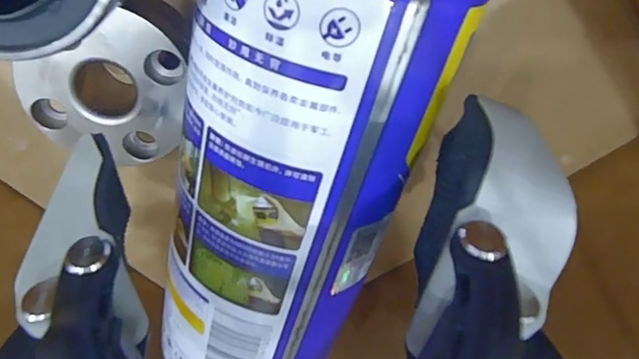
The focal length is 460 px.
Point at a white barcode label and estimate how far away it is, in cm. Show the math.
Location: (235, 344)
Edges: (207, 337), (262, 356)
Span in the image = √((262 − 207)² + (356 − 337)²) = 58 px
Physical span ≈ 1.6 cm
Distance from the camera = focal length × physical span / span in the image = 460 × 1.6 / 58 = 12.7 cm
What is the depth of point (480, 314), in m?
0.07
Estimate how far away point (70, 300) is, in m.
0.08
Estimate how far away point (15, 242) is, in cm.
17.7
